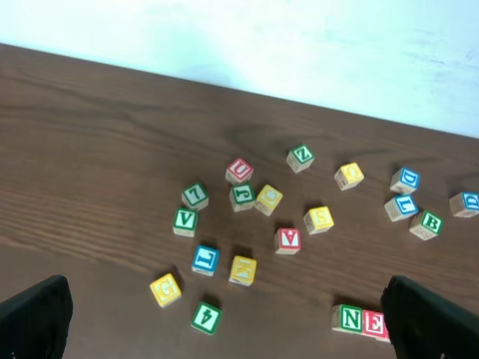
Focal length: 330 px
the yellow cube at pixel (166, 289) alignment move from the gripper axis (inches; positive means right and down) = (-2.9, 9.2)
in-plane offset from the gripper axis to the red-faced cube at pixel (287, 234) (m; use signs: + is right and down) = (0.088, 0.198)
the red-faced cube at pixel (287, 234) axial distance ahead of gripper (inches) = 12.0
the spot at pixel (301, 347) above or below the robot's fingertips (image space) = below
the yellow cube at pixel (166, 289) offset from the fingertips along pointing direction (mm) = 235
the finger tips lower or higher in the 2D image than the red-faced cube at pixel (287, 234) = lower
